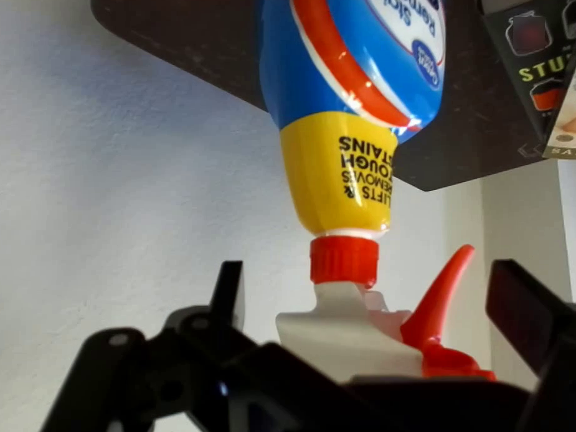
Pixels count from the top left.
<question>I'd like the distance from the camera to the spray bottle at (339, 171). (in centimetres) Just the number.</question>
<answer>20.6</answer>
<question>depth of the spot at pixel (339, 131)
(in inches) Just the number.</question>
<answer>8.2</answer>
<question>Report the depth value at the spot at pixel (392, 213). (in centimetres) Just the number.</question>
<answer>104.7</answer>
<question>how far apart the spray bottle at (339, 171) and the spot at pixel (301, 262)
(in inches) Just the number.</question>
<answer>25.1</answer>
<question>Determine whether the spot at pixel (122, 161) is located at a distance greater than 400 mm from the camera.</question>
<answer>Yep.</answer>
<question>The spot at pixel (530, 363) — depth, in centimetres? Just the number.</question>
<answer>13.5</answer>
